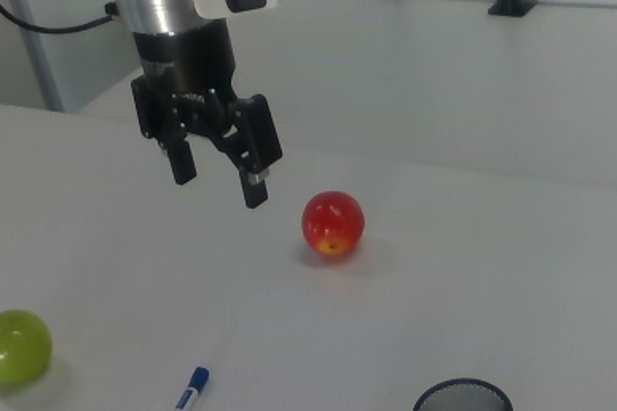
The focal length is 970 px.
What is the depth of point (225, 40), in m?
0.789
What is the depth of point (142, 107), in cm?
86.1
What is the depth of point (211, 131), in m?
0.806
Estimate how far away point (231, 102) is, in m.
0.790
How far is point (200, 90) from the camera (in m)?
0.782
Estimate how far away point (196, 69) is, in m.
0.772
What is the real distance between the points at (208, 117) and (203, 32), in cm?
7.5
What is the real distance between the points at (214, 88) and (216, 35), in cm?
4.3
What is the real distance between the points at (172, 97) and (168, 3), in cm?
11.1
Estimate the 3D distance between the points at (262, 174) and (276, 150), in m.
0.031
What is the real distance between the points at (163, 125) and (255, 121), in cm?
10.5
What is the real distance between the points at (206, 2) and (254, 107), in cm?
9.2
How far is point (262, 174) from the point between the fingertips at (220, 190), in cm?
6.3
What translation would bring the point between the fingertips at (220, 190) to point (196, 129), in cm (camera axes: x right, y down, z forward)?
-1.3, -5.1, -4.5
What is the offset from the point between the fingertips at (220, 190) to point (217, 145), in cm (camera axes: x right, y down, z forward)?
0.7, -3.6, -6.2
